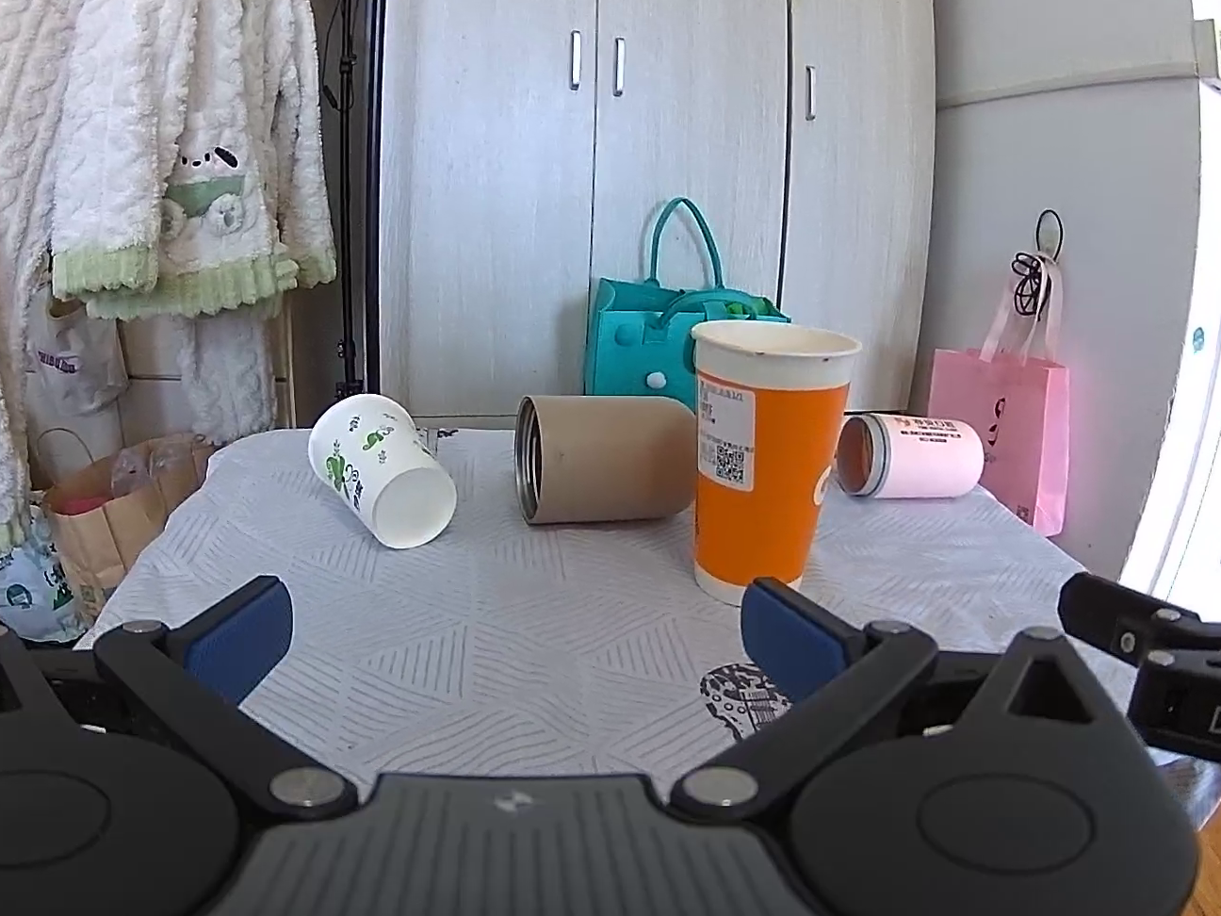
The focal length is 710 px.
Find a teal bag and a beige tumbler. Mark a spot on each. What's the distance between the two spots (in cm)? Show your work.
Teal bag: at (639, 349), depth ≈ 97.4 cm
Beige tumbler: at (592, 460), depth ≈ 39.0 cm
Gap in the image plane ≈ 18.4 cm
Depth gap = 97.4 − 39.0 = 58.4 cm
Distance = √(gap in the image plane² + depth gap²) = √(18.4² + 58.4²) = 61.2 cm
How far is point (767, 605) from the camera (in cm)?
12.7
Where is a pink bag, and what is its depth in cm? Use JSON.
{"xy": [1016, 400], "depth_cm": 87.2}
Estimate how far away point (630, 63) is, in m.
1.03
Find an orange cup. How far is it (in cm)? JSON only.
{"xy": [774, 384], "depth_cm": 29.0}
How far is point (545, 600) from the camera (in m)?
0.34
